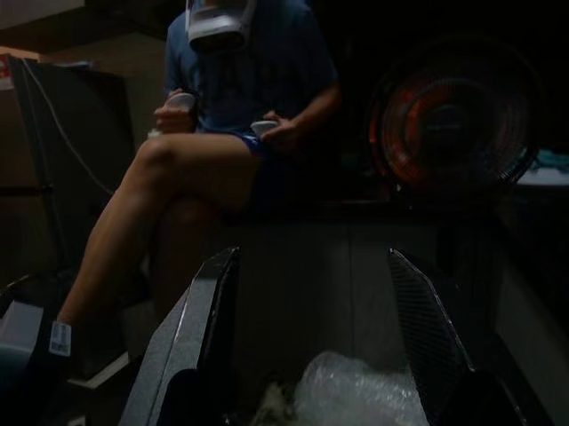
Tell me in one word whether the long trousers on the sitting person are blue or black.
Shorts
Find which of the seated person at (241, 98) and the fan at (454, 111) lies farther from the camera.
The seated person
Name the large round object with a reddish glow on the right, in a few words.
A fan
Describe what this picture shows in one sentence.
In a dim, cluttered room, a person in a blue t-shirt and shorts sits with crossed legs holding a pale device in each hand, with a large round fan nearby and two dark gripper fingers in the foreground.
